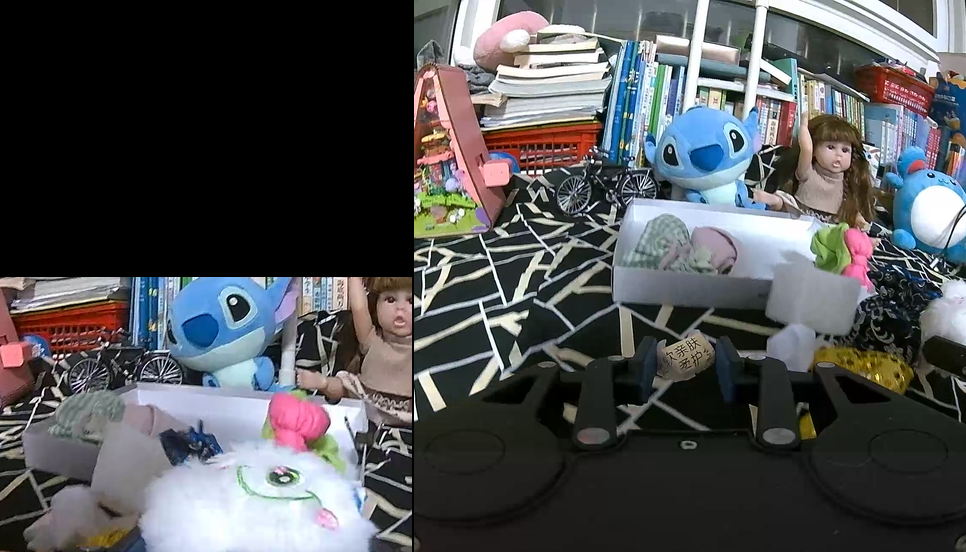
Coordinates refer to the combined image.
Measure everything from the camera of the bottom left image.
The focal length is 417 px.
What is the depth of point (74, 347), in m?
0.625
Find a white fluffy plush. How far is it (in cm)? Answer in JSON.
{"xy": [255, 513], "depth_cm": 11.8}
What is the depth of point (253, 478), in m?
0.130
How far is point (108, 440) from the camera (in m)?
0.250
